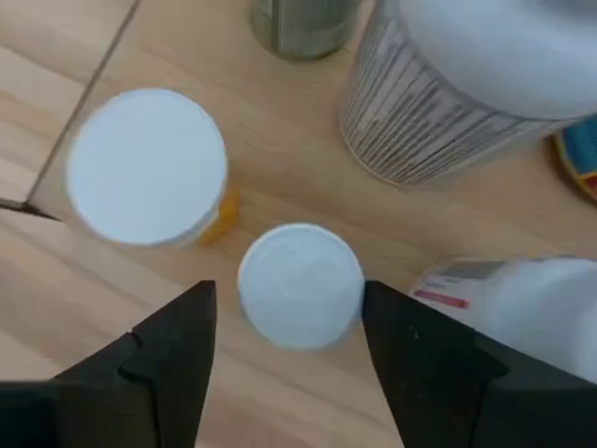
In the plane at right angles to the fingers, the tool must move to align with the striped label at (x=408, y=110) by 1 inch to the right and 2 inches up.
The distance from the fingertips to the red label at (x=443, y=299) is 2 inches.
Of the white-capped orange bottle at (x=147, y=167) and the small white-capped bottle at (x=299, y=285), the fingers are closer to the small white-capped bottle.
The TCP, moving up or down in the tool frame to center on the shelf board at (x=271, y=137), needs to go 1 inch up.
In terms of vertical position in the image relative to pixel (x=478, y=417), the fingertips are further up.
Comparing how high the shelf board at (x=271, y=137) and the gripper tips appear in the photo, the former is higher.
